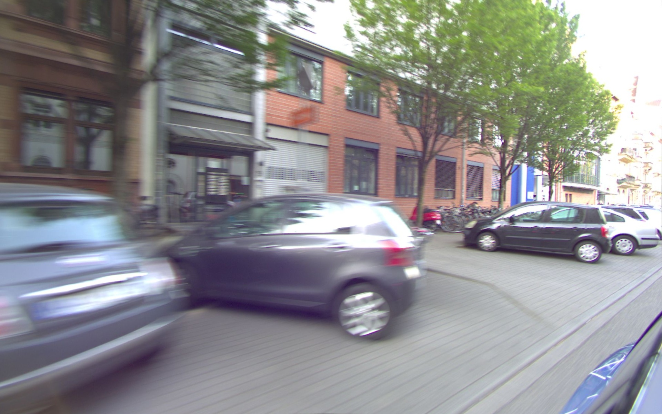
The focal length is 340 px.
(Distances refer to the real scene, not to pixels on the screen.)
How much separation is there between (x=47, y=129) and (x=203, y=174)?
7.40 m

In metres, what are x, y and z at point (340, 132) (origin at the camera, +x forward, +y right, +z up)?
(15.30, 0.60, 3.03)

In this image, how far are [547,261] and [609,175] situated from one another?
157ft

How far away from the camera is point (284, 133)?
44.8 feet

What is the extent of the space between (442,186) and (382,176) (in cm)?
543

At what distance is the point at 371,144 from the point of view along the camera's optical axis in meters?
16.5

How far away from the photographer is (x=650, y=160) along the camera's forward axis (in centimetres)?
6120

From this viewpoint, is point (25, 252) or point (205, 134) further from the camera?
point (205, 134)

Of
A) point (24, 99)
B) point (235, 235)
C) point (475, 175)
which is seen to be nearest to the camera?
point (235, 235)

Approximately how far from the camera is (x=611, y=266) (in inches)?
336

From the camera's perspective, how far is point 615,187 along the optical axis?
47.1m

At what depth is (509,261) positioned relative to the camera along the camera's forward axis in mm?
8394

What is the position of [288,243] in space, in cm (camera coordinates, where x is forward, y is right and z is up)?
(388, -43, -44)

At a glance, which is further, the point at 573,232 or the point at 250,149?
the point at 250,149

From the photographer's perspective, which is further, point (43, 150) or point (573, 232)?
point (43, 150)

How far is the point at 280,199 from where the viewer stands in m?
4.16

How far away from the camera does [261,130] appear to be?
42.1 feet

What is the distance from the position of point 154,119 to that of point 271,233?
8.47 m

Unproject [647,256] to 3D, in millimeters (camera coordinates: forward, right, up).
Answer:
(10255, 9605, -1545)

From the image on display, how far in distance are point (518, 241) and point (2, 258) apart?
433 inches

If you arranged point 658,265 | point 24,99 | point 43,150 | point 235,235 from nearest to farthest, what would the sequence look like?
1. point 235,235
2. point 658,265
3. point 24,99
4. point 43,150

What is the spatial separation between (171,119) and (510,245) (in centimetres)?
1124

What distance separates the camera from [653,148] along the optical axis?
65.8 metres
